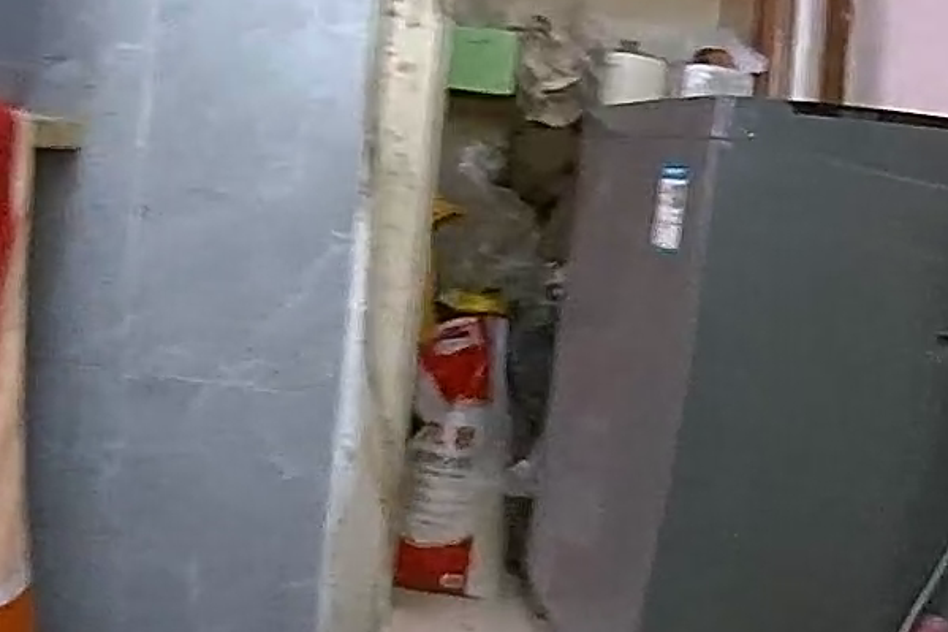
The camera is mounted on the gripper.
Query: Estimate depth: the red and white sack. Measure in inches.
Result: Maybe 64.9 inches.
